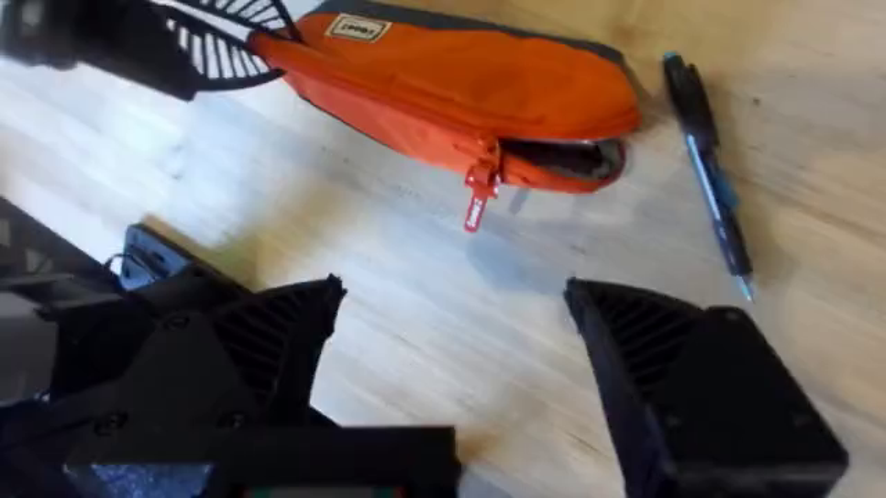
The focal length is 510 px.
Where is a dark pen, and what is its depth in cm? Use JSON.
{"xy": [706, 152], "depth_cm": 28.3}
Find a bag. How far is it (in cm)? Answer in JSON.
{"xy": [443, 83], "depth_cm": 25.0}
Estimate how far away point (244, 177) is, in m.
0.426
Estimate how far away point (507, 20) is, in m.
0.315
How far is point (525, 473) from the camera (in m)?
0.388
